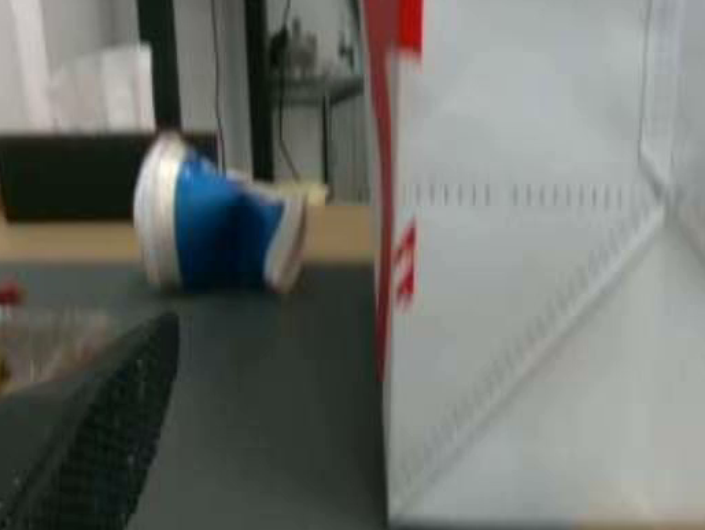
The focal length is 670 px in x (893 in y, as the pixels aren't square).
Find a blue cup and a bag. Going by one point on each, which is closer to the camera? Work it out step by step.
Blue cup: pixel (213, 217), depth ≈ 48.7 cm
Bag: pixel (583, 153), depth ≈ 21.6 cm
Comparison: 21.6 < 48.7
Closer to the camera: bag
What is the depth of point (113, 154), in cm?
73.7
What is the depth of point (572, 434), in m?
0.231
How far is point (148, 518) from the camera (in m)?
0.262
